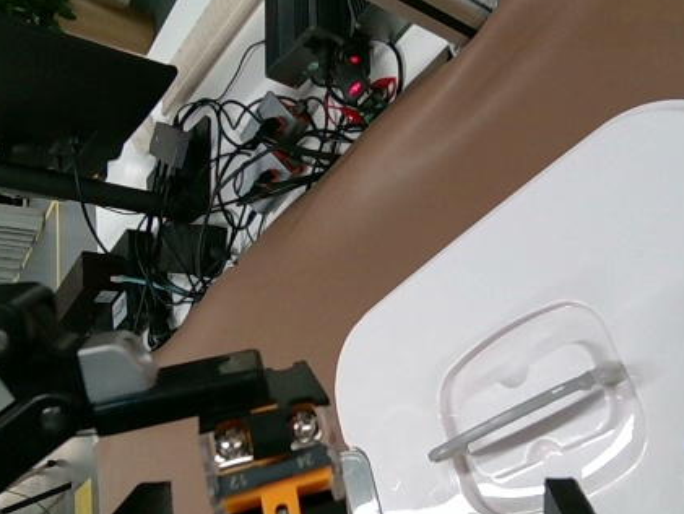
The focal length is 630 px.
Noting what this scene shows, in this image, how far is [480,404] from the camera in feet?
1.181

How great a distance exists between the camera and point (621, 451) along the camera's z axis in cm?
28.7

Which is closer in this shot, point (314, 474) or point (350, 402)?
point (314, 474)

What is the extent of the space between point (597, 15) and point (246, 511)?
500 millimetres

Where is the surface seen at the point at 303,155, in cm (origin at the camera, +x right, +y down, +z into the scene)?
(-4.9, -13.0, 81.9)

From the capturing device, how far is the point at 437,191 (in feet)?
2.049

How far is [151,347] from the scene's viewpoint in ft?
3.774

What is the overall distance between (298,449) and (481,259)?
9.80 inches

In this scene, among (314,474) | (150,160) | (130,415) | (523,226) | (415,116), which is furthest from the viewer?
(150,160)

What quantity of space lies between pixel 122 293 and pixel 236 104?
1.474ft

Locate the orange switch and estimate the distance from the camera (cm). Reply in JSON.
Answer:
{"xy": [270, 495], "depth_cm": 14.2}

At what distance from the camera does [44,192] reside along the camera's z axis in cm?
104.5

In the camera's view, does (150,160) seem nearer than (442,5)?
No

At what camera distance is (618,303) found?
0.297 metres

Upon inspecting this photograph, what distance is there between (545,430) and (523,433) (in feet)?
0.045

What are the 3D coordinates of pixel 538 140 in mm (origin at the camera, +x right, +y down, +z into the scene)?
(170, -101, 532)

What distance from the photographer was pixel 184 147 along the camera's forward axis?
3.654 ft

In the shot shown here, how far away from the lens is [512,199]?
35.8cm
